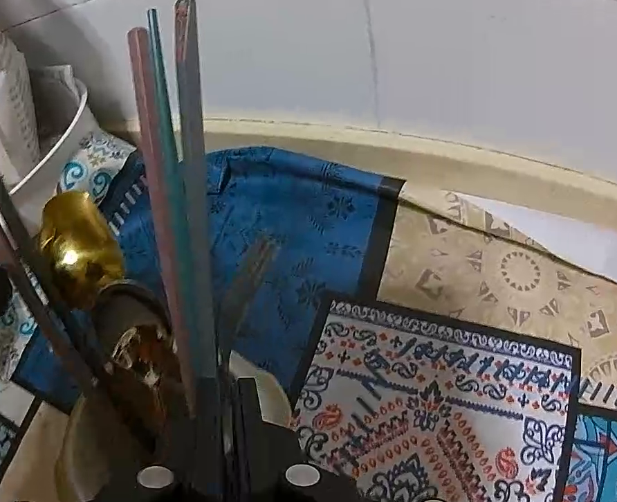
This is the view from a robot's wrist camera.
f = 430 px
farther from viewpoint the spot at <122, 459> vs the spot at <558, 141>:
the spot at <558, 141>
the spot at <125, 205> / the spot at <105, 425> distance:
21 cm
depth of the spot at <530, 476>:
19 cm
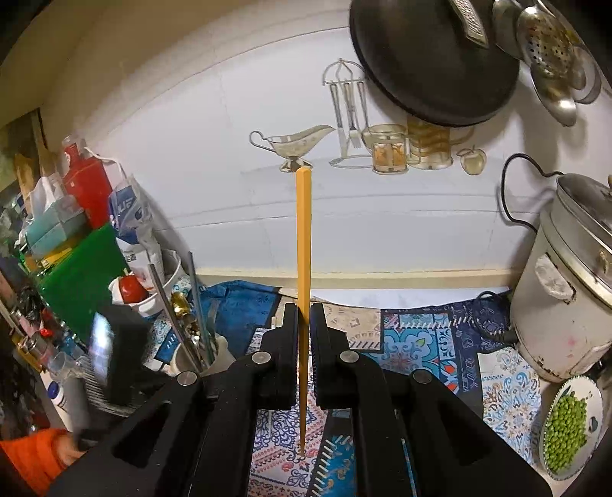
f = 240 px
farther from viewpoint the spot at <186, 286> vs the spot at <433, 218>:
the spot at <186, 286>
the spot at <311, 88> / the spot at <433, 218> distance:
28 cm
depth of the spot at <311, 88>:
27 cm
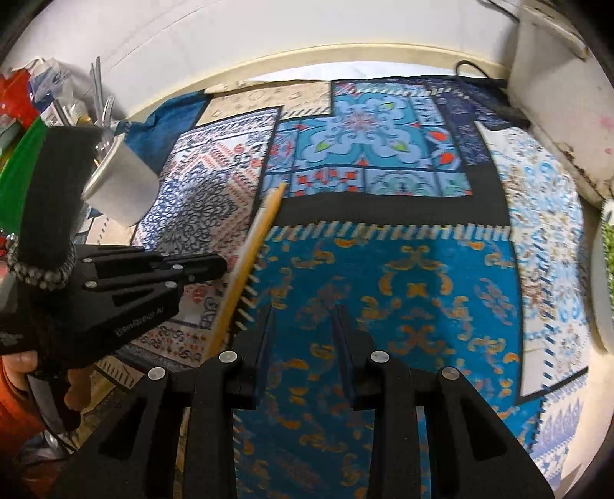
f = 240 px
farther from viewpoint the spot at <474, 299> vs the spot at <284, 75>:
the spot at <284, 75>
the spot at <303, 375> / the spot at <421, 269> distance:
11 cm
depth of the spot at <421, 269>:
15 cm
